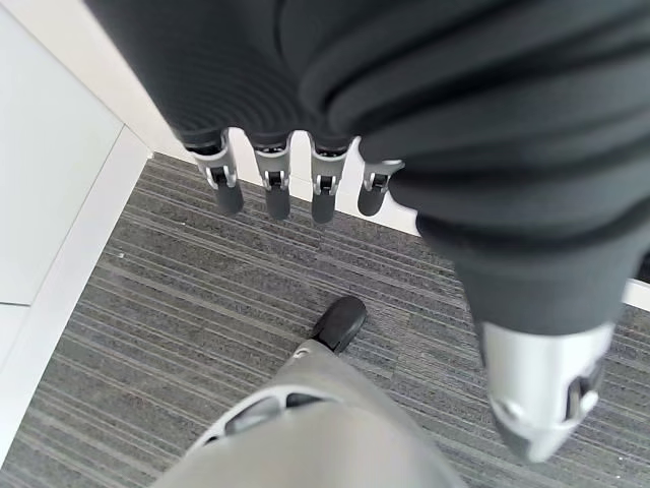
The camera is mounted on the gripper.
Input: Need depth of the surface at (484, 463) from the camera. Give it in centimetres. Digits only.
Output: 53.0
Input: Need depth of the surface at (89, 132) from the camera. Give it in centimetres. Digits only.
Output: 54.9
Input: Need depth of the surface at (238, 192) from the camera. Give it in centimetres. Digits only.
Output: 16.1
Input: Need depth of the surface at (288, 110) from the camera. Give it in centimetres. Digits only.
Output: 7.7
Input: Need depth of the surface at (98, 389) from the camera. Give it in centimetres. Digits only.
Output: 60.7
Input: Need depth of the surface at (423, 167) from the camera. Give it in centimetres. Digits only.
Output: 6.7
Input: How far are the surface at (89, 132) and the surface at (423, 167) from each other, in centimetres? Digits only.
Output: 68.4
